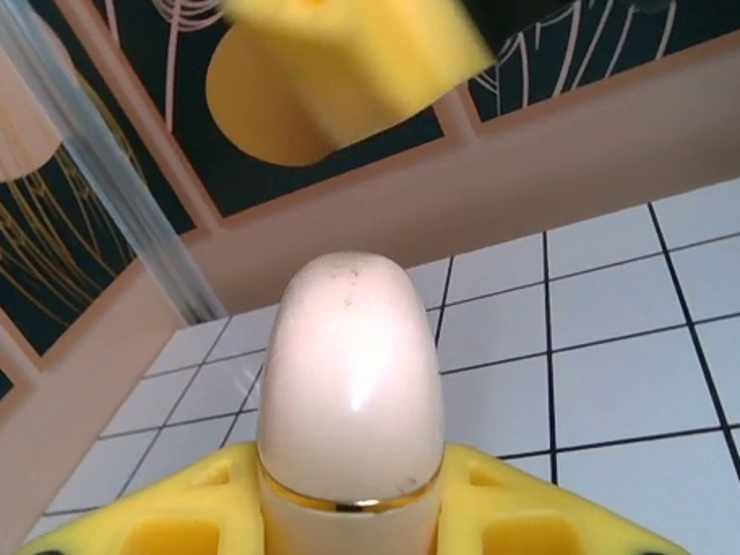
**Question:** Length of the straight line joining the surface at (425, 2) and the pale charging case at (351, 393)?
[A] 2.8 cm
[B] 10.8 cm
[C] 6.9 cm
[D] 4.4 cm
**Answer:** C

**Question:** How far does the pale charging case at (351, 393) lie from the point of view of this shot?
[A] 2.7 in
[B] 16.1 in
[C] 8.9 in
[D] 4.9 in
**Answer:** A

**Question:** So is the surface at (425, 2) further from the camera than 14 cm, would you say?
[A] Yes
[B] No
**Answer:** B

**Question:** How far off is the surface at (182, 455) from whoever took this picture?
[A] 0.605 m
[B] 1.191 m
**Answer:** A

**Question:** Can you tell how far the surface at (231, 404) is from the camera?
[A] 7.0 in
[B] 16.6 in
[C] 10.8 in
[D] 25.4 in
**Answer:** D

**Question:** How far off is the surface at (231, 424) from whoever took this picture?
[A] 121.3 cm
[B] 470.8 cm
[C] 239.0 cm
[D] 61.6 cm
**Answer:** D

